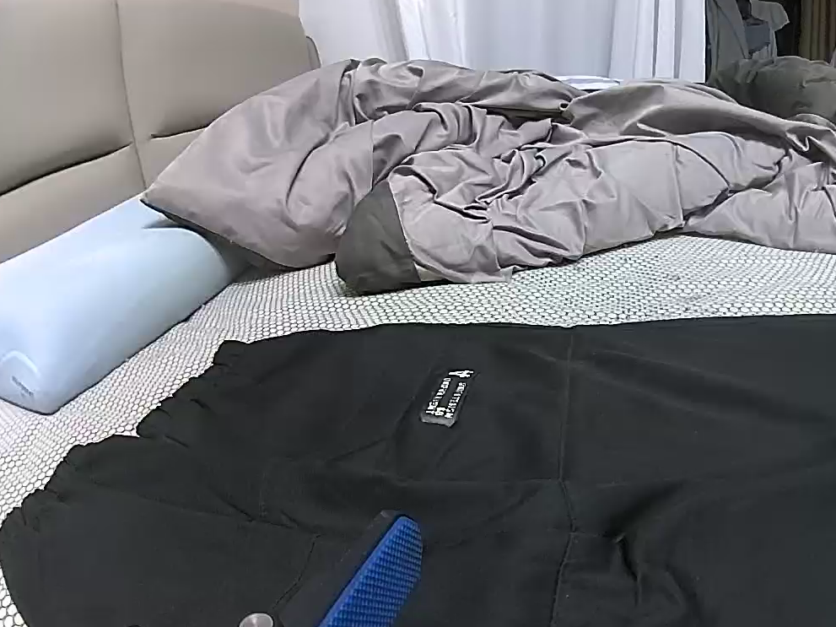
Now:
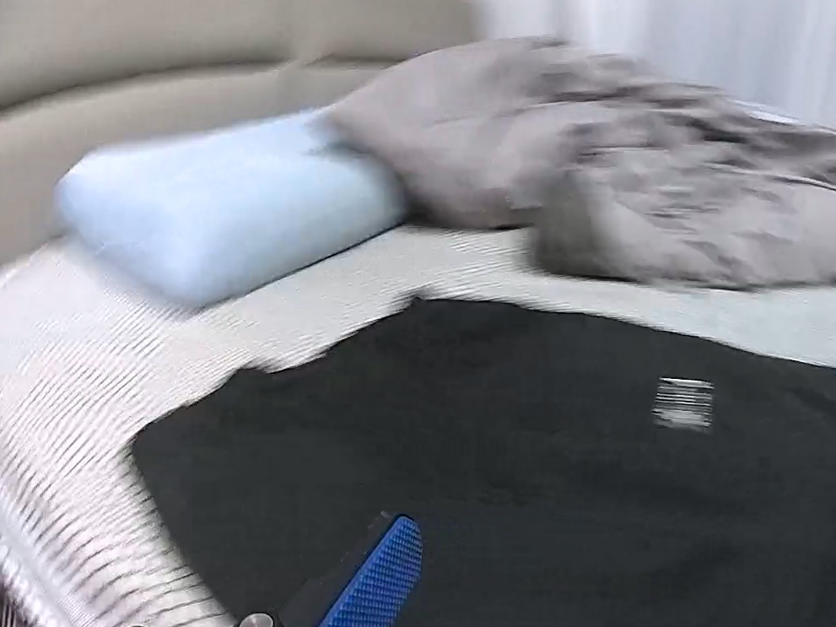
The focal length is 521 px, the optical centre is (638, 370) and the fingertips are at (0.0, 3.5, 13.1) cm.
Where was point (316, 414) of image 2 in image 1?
[134, 480]
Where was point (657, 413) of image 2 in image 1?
[440, 411]
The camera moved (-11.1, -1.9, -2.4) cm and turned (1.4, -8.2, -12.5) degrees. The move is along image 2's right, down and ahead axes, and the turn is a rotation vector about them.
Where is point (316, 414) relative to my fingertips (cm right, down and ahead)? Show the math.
In image 1: (134, 480)
Lens distortion: too large to triangulate
Estimated depth ≈ 29.1 cm
Right of the camera ≈ -20.8 cm
Down from the camera ≈ 2.9 cm
Offset = (right, down, depth) - fingertips = (-20.8, 2.9, 29.1) - (0.0, 3.5, 13.1) = (-20.8, -0.6, 16.0) cm
Between the fingers? no
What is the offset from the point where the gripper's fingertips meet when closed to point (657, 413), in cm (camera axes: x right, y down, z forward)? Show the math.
In image 1: (440, 411)
Lens distortion: too large to triangulate
Estimated depth ≈ 35.0 cm
Right of the camera = (x - centre x) * depth / focal length = (657 - 638) * 35.0 / 521 = 1.3 cm
Down from the camera = (y - centre y) * depth / focal length = (413 - 370) * 35.0 / 521 = 2.9 cm
Offset = (right, down, depth) - fingertips = (1.3, 2.9, 35.0) - (0.0, 3.5, 13.1) = (1.3, -0.6, 21.9) cm
Between the fingers? no
